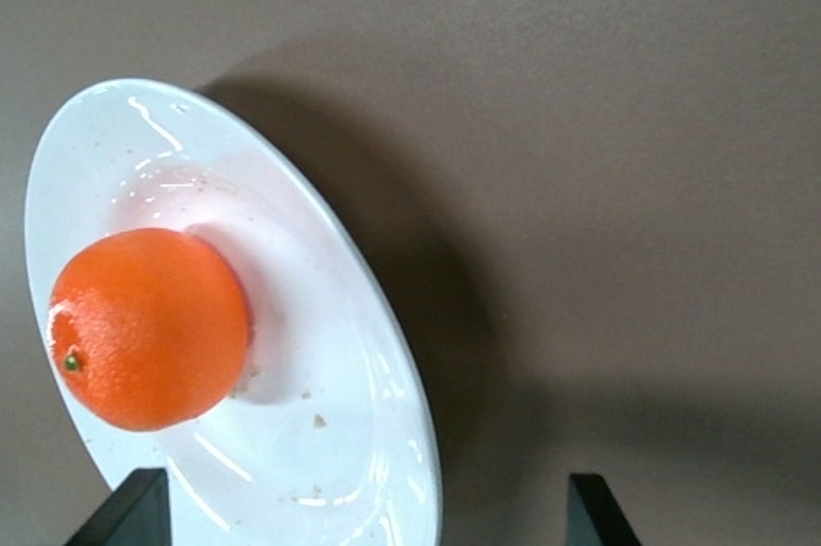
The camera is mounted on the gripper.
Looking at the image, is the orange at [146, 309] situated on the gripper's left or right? Left
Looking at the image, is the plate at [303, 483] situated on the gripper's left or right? Left
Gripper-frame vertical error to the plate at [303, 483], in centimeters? Down: 5.5 cm
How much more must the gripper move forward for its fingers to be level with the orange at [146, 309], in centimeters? About 7.2 cm
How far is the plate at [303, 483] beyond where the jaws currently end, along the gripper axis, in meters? About 0.114 m
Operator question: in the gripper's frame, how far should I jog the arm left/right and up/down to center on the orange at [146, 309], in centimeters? Left: 8.2 cm; up: 2.8 cm
